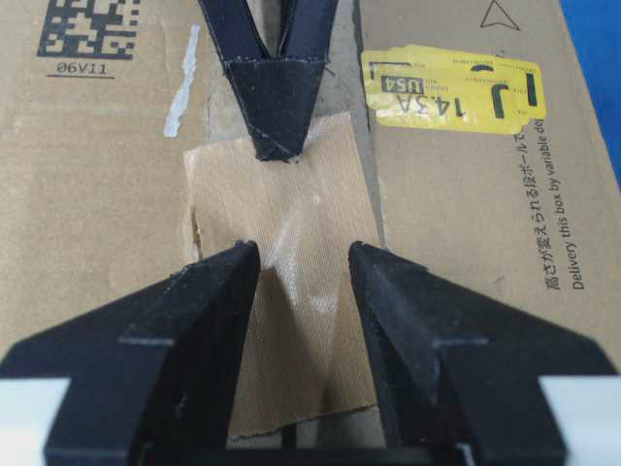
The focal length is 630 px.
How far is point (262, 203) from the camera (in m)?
0.177
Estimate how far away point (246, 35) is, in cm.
14.4
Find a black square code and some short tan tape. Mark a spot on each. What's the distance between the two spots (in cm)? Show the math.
Black square code: at (85, 24), depth ≈ 20.5 cm
Short tan tape: at (282, 261), depth ≈ 17.2 cm
Offset in the image plane ≈ 10.0 cm
Depth offset = 20.5 − 17.2 = 3.3 cm
Straight-line distance = √(offset in the image plane² + depth offset²) = √(10.0² + 3.3²) = 10.5 cm
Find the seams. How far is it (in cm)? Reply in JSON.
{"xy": [286, 437], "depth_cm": 15.8}
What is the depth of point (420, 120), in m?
0.201
